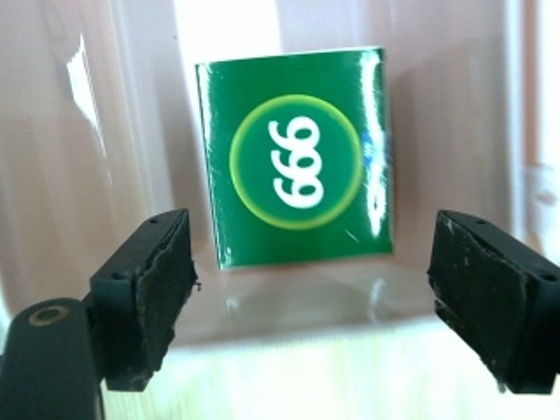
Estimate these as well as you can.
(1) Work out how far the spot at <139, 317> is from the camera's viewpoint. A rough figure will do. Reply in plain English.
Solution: From where the picture was taken, the spot at <139, 317> is about 7 centimetres away.
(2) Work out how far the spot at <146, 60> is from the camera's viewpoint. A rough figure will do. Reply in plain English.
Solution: From where the picture was taken, the spot at <146, 60> is about 22 centimetres away.
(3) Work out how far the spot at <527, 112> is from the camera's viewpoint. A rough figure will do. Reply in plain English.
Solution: From where the picture was taken, the spot at <527, 112> is about 23 centimetres away.
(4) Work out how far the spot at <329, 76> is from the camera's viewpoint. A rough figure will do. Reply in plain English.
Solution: From where the picture was taken, the spot at <329, 76> is about 14 centimetres away.
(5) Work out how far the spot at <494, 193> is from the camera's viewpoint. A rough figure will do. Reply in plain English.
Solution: From where the picture was taken, the spot at <494, 193> is about 24 centimetres away.
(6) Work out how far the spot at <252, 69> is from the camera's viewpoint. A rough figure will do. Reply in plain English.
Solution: From where the picture was taken, the spot at <252, 69> is about 14 centimetres away.
